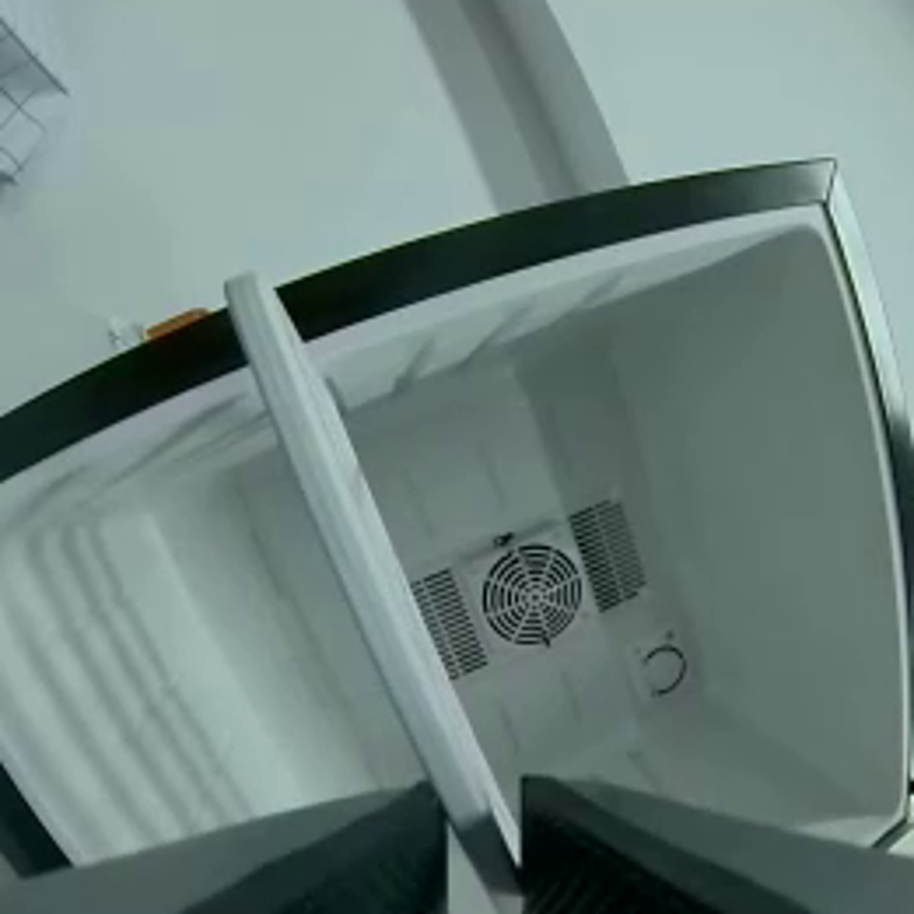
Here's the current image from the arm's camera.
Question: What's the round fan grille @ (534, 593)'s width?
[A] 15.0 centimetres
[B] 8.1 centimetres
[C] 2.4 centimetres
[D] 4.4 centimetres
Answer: [B] 8.1 centimetres

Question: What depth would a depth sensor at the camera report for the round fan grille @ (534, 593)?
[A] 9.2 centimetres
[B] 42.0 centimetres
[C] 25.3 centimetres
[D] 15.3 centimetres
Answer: [B] 42.0 centimetres

